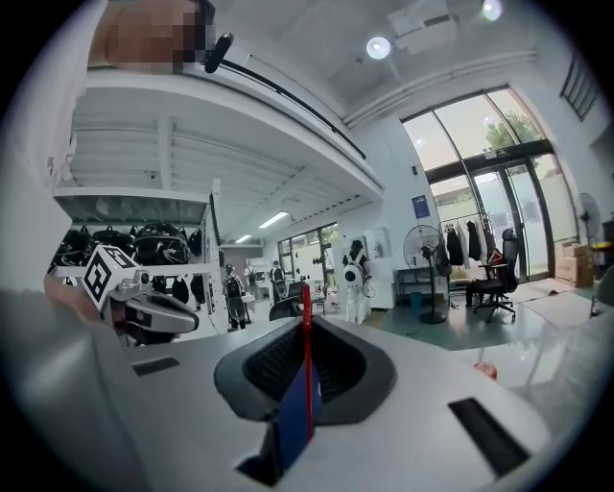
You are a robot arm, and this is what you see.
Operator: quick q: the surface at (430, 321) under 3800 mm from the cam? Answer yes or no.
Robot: yes
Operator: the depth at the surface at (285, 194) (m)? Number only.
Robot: 2.564
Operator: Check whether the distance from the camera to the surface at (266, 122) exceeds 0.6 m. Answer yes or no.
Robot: yes
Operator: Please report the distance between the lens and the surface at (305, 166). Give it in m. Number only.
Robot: 2.134
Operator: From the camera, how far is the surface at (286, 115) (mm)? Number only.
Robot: 1243
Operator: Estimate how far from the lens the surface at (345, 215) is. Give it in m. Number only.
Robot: 3.793
